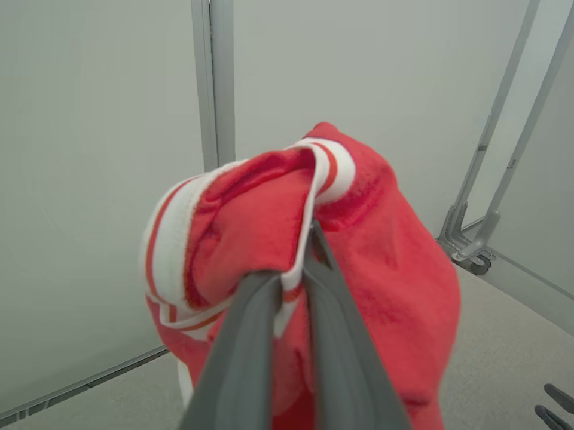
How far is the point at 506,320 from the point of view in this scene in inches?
21.47

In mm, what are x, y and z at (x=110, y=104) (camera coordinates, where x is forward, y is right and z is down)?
(361, -218, -137)

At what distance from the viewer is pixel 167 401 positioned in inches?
16.36

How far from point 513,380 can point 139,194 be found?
63.7cm

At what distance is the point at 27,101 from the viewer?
1.029ft

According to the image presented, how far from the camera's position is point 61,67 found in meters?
0.317

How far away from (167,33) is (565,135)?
1.002 metres

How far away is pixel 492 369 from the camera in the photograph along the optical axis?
17.84 inches

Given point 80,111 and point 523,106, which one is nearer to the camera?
point 80,111

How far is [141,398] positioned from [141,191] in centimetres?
29.6

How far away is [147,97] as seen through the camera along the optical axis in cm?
37.9

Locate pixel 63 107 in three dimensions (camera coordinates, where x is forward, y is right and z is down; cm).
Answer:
(33.6, -25.8, -12.4)

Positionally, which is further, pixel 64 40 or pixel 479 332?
pixel 479 332

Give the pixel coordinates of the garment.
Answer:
[371,238]

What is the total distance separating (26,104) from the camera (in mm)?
314

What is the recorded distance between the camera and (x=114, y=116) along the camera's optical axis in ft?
1.216

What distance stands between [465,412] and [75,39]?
67.4 centimetres

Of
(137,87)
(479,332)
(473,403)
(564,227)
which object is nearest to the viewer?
(137,87)
